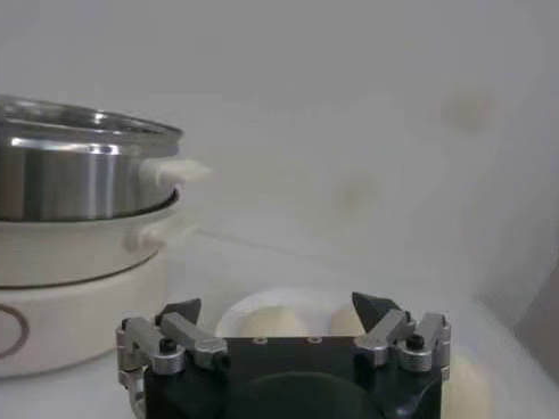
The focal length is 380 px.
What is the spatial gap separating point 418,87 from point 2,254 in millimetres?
629

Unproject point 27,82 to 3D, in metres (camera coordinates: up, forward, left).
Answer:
(0.263, 0.750, 0.522)

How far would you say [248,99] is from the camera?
2.315 ft

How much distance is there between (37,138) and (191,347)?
0.199 meters

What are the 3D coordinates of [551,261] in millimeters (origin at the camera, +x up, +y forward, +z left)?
(-90, 670, -473)

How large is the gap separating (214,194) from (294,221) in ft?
0.535

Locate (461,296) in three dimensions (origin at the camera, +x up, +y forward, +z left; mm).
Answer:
(-161, 702, -335)

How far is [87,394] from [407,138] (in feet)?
1.951

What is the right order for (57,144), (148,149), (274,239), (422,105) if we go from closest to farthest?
(57,144)
(148,149)
(422,105)
(274,239)

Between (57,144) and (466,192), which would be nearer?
(57,144)

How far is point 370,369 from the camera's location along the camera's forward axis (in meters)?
0.149

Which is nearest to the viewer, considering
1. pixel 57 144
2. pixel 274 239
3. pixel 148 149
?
pixel 57 144

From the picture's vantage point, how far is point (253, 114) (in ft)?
2.322

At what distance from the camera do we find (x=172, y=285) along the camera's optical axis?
521mm

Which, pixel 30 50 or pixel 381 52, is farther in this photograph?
pixel 30 50

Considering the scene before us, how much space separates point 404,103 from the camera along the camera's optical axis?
65.4 cm

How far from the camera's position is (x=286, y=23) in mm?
677

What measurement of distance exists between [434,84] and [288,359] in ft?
2.019

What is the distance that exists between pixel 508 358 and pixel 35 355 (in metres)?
0.663

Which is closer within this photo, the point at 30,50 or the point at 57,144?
the point at 57,144

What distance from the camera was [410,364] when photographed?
5.92 inches

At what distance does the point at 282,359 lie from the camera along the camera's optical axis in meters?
0.152

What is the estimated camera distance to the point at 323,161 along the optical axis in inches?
27.13
